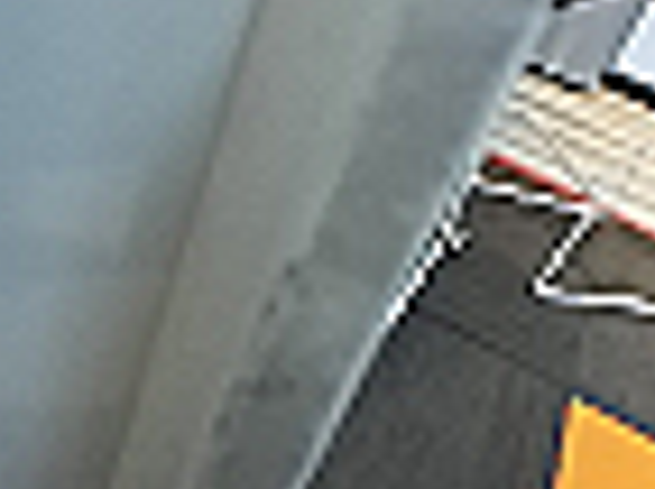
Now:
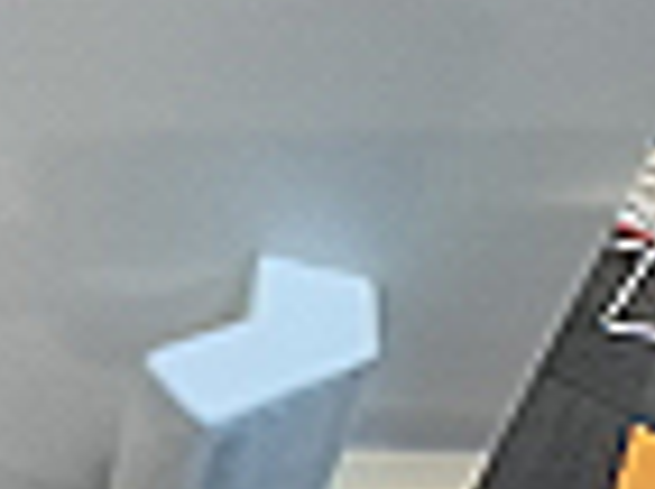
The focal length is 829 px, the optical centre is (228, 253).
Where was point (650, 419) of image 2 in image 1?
[584, 392]
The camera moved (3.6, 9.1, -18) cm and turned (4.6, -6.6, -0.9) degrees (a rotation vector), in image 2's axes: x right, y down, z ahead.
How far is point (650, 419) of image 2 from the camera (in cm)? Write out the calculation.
Match in image 1: (584, 392)
Lens distortion: small
Without the rotation = (584, 392) rotated by (-4.6, 6.6, 0.9) degrees = (708, 479)
Parallax in y = 479 - 419 = 60 px
Pixels from centre = 479 - 253 = 226 px
Depth = (focal length · move down - pixels from centre · move ahead) / parallax = (829 · 9.1 - 226 · (-18)) / 60 = (7543.9 - (-4068)) / 60 = 11611.9 / 60 = 193.5 cm
